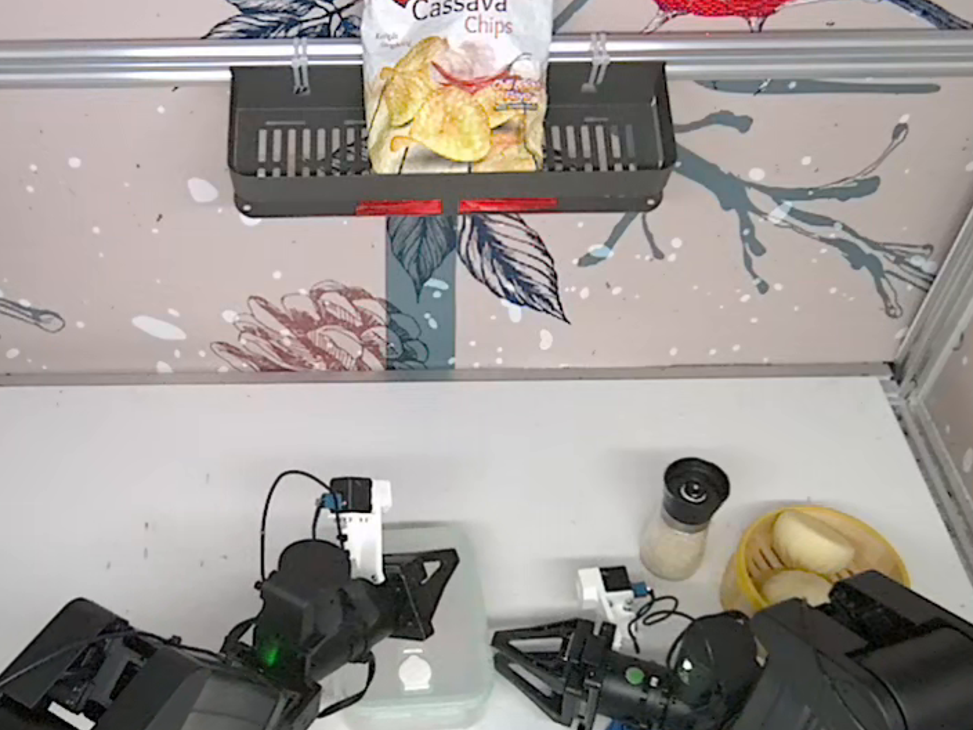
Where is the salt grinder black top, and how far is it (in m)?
(695, 490), 0.977 m
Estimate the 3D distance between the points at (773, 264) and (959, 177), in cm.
20.7
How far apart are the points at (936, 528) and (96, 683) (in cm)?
92.1
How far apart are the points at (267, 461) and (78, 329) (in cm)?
28.6
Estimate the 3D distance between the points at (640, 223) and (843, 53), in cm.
27.0
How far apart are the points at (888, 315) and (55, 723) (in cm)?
110.5
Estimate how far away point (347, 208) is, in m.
0.925
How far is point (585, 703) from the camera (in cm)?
85.3
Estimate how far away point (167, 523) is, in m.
1.096
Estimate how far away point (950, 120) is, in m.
1.064
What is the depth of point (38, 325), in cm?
122.8
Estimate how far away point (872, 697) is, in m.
0.561
